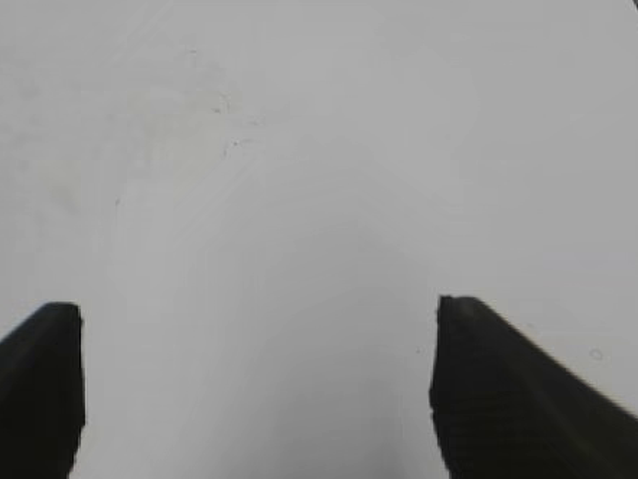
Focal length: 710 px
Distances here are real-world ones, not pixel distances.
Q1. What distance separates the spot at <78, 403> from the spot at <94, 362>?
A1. around 0.265 m

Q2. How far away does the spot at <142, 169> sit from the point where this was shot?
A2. around 0.436 m

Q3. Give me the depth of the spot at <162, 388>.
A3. around 0.361 m

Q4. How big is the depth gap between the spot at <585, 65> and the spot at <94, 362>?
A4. around 0.141 m

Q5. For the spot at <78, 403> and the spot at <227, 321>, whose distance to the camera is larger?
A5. the spot at <227, 321>

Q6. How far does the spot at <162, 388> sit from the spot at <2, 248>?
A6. around 0.131 m

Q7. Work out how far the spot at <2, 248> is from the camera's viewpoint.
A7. around 0.400 m

